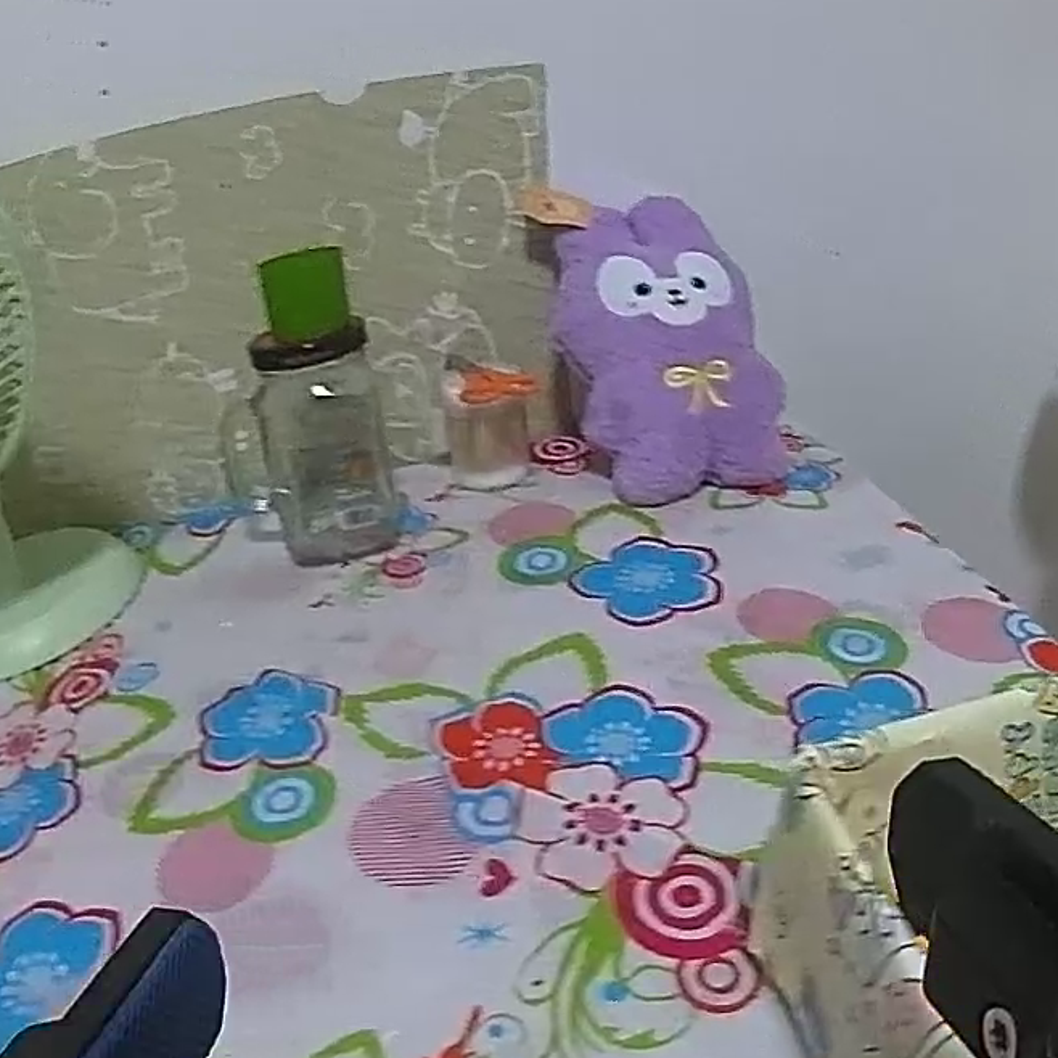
Q: Does the fuzzy purple plush have a width larger than 30 cm?
A: No.
Q: For my depth test, please say which of the green lid and the fuzzy purple plush is the farther object.
A: The fuzzy purple plush.
